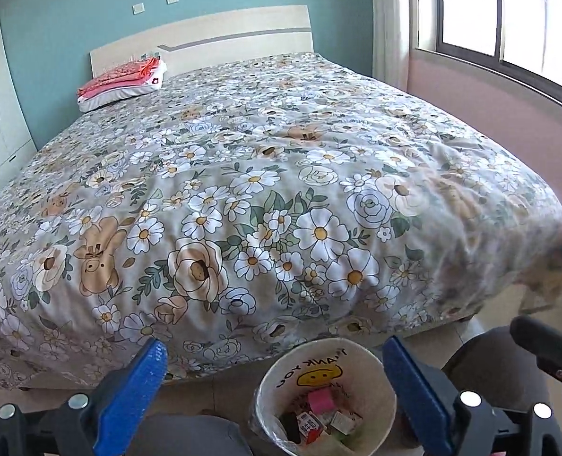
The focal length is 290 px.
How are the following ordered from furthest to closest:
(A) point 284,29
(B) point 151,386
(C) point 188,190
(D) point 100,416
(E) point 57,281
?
(A) point 284,29 → (C) point 188,190 → (E) point 57,281 → (B) point 151,386 → (D) point 100,416

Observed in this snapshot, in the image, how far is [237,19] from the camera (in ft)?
6.007

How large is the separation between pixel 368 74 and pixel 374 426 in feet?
8.668

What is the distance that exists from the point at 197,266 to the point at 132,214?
182 millimetres

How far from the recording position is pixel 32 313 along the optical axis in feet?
1.090

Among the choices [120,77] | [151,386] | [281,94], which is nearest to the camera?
[151,386]

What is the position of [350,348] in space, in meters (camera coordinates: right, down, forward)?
(0.136, 0.233, 0.518)

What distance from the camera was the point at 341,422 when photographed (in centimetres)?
56.9

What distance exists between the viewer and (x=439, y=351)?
2.448 feet

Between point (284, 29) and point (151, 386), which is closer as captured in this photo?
point (151, 386)

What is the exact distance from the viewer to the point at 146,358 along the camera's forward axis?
3.60 inches

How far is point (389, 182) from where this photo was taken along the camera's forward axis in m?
0.446

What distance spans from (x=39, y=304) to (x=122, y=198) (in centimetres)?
26.0

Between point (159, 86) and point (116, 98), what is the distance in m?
0.316

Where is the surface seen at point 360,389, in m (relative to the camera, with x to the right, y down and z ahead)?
(0.175, 0.345, 0.538)

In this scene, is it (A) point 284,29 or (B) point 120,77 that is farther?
(A) point 284,29

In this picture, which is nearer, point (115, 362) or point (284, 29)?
point (115, 362)

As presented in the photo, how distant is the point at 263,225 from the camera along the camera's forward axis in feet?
1.340

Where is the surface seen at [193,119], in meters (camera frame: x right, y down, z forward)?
(-0.285, -0.364, 0.878)

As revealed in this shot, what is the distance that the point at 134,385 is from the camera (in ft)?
0.258

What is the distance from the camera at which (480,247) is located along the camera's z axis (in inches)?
16.41

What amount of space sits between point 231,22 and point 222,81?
917mm

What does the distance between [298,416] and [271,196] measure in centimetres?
53.5
